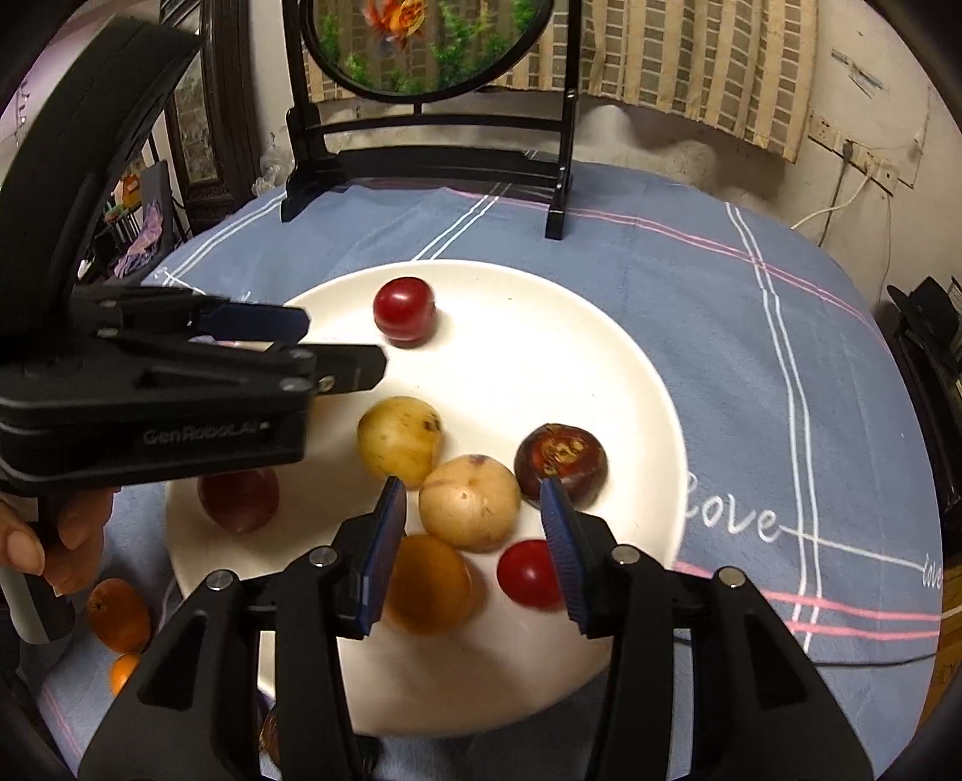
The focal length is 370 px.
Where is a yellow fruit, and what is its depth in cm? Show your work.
Position in the image: (400, 441)
Edges: (358, 422), (440, 454)
Size in the image = sqrt((440 - 358)^2 + (454 - 422)^2) = 88 px
Actual size ≈ 4.0 cm
Depth = focal length * actual size / size in the image = 370 * 4.0 / 88 = 16.8 cm
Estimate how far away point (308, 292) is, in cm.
22.2
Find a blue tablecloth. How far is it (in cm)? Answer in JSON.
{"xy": [752, 360], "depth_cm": 20.9}
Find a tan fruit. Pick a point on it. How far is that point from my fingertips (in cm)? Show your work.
Where the fingertips would meet: at (479, 494), depth ≈ 12.9 cm
Tan fruit: at (471, 504), depth ≈ 13.3 cm
Forward = object depth - fingertip depth = 13.3 - 12.9 = 0.4 cm
Right of the fingertips ≈ -0.3 cm
Down from the fingertips ≈ 0.5 cm
Distance = sqrt(forward^2 + right^2 + down^2) = sqrt(0.4^2 + (-0.3)^2 + 0.5^2) = 0.7 cm
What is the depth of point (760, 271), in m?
0.28
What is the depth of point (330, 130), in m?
0.36
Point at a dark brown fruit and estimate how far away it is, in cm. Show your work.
Position in the image: (561, 462)
Edges: (514, 459), (607, 472)
Size in the image = sqrt((607 - 514)^2 + (472 - 459)^2) = 94 px
Actual size ≈ 4.1 cm
Depth = focal length * actual size / size in the image = 370 * 4.1 / 94 = 16.1 cm
